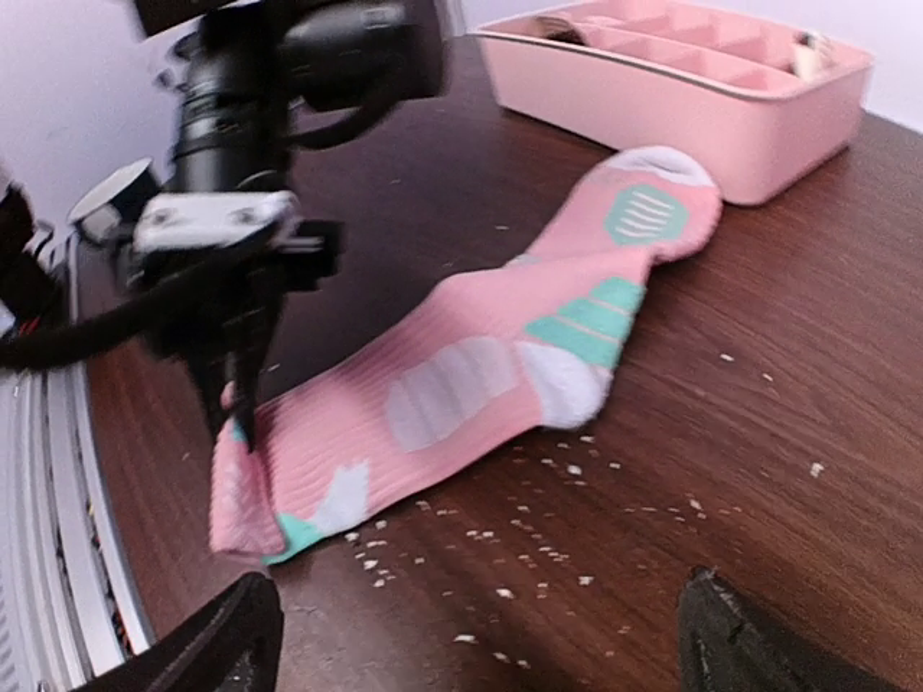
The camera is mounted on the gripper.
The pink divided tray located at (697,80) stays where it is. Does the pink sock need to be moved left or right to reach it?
right
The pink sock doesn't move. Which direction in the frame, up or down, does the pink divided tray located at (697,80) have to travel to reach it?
down
